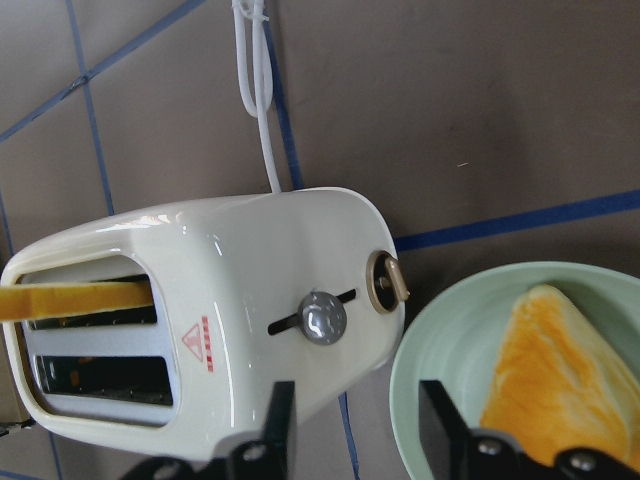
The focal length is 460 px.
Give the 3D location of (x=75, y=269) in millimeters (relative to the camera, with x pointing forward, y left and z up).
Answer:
(253, 137, -18)

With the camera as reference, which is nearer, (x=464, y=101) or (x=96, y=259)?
(x=96, y=259)

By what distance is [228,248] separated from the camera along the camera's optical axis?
20.3cm

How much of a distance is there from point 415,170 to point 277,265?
13.7cm

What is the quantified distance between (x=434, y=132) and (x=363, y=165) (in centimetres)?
5.6

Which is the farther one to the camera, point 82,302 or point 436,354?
point 436,354

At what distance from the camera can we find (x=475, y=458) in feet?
0.358

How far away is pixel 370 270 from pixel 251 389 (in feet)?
0.345

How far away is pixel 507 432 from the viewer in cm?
24.9

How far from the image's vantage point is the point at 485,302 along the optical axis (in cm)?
28.4

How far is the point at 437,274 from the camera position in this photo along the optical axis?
309mm

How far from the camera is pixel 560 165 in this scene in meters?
0.263

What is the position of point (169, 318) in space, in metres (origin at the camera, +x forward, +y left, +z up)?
(0.211, 0.071, -0.037)

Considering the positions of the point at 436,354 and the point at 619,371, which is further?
the point at 436,354

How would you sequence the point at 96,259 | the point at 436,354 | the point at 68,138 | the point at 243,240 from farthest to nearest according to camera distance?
the point at 68,138 > the point at 436,354 > the point at 96,259 > the point at 243,240

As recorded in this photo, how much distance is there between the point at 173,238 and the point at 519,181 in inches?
7.82

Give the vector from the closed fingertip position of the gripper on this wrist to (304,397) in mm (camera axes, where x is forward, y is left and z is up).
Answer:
(60, 21, -16)

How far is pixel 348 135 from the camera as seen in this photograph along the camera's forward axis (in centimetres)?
33.3

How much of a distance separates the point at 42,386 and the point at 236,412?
0.178m

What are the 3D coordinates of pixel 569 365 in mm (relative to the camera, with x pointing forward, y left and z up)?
(236, -125, -66)

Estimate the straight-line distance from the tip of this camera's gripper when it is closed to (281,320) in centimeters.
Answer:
6.3

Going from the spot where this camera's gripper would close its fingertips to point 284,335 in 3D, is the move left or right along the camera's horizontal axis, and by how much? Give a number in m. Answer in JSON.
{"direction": "left", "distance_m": 0.030}

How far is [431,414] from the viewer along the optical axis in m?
0.142

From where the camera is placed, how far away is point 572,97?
0.838ft

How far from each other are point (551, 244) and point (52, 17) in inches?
21.96

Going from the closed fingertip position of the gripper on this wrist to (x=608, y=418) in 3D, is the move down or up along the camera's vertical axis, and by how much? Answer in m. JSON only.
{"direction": "down", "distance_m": 0.029}

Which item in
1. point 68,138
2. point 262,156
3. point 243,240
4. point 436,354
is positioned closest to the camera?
point 243,240
